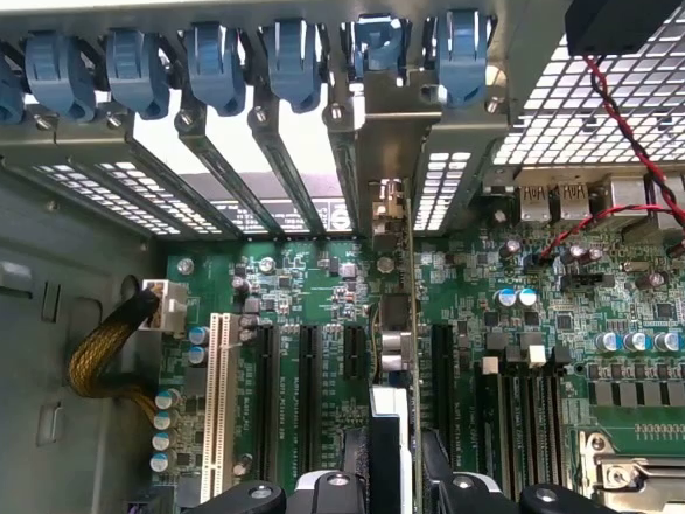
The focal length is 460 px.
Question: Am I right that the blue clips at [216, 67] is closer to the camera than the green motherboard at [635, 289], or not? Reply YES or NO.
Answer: YES

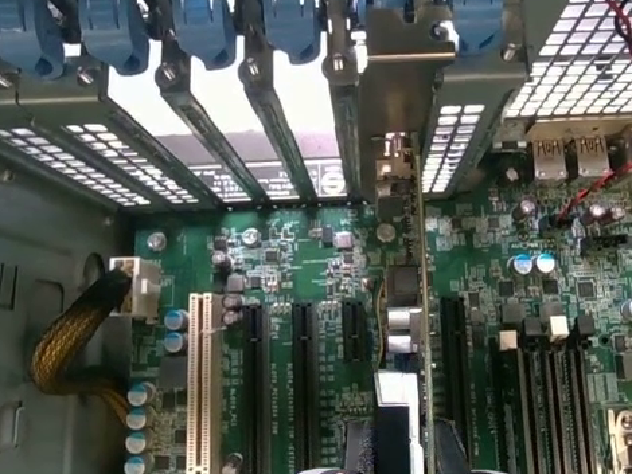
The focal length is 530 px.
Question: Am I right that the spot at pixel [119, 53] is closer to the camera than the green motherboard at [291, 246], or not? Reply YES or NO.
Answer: YES

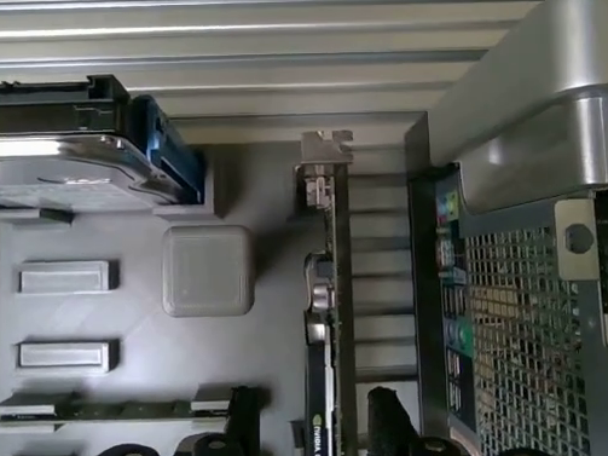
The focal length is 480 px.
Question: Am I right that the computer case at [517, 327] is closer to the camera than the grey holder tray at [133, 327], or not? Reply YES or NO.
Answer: YES

